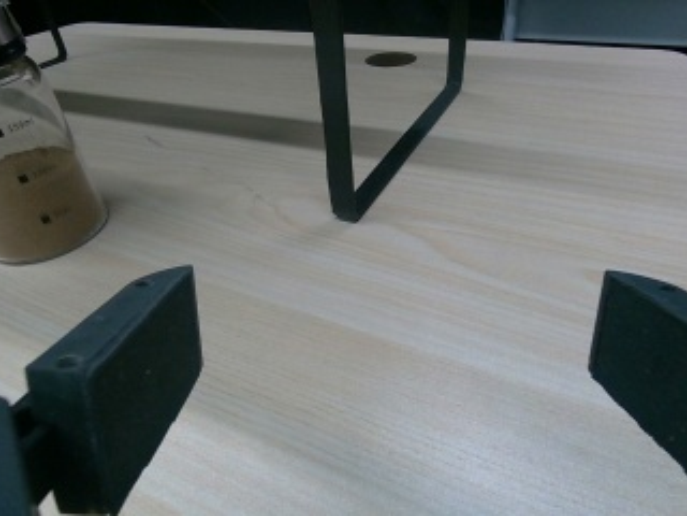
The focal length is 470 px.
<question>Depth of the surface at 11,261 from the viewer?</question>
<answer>8.5 inches</answer>
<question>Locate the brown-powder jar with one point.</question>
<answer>11,138</answer>
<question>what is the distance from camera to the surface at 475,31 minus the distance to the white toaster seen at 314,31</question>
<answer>white toaster not visible</answer>
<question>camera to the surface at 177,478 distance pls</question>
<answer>5.0 inches</answer>
